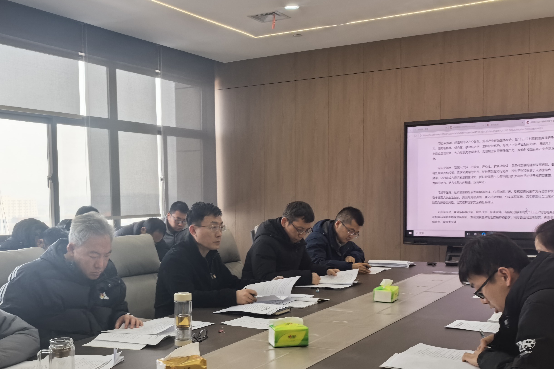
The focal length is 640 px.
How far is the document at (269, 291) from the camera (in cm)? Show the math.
Edges: (246, 286), (299, 277)
Actual size: about 29.6 cm
Size in the image = sqrt((299 - 246)^2 + (286 - 277)^2) = 54 px
Depth = focal length * actual size / size in the image = 640 * 29.6 / 54 = 350.8 cm
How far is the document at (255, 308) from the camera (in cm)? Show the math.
Edges: (222, 308), (288, 310)
Actual size: about 32.7 cm
Size in the image = sqrt((288 - 222)^2 + (310 - 308)^2) = 66 px
Depth = focal length * actual size / size in the image = 640 * 32.7 / 66 = 317.1 cm
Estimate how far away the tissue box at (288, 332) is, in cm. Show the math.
Edges: (268, 332), (308, 332)
Actual size: about 15.9 cm
Size in the image = 308 - 268 = 40 px
Depth = focal length * actual size / size in the image = 640 * 15.9 / 40 = 254.4 cm
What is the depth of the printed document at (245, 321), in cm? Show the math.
Edges: (223, 321), (269, 327)
Actual size: about 21.2 cm
Size in the image = sqrt((269 - 223)^2 + (327 - 321)^2) = 46 px
Depth = focal length * actual size / size in the image = 640 * 21.2 / 46 = 295.0 cm
